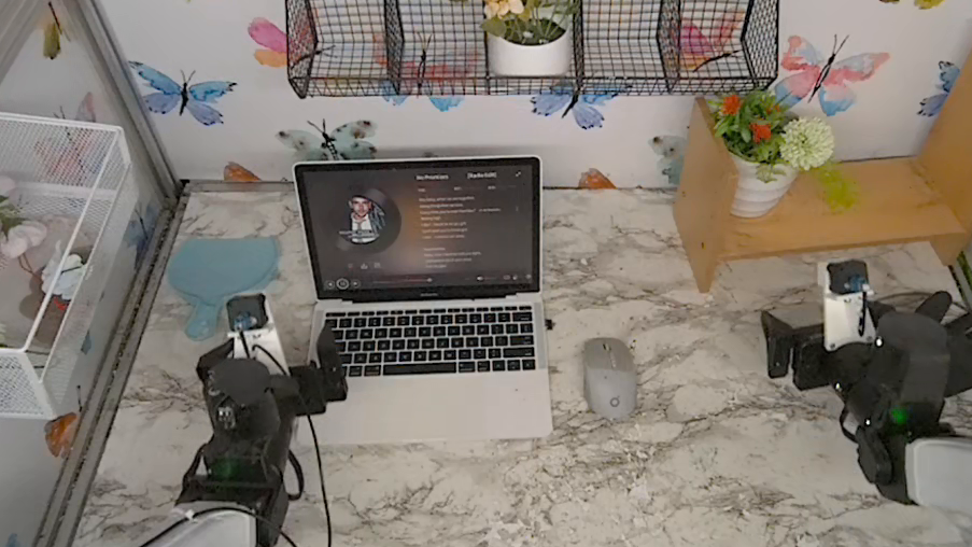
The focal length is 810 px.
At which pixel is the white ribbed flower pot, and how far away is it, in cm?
(757, 190), 102.0 cm
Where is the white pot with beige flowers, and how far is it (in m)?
(525, 23), 0.908 m
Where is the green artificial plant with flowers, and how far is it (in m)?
(754, 128), 0.974 m
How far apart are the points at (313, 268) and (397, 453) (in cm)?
27.1
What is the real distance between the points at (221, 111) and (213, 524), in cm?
74.0
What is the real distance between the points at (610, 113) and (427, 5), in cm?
30.5
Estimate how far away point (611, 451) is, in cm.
95.8
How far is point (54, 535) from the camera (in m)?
0.948
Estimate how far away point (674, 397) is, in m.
1.006
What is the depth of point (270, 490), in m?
0.693
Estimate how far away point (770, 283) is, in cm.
112.1
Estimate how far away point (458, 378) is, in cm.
102.1
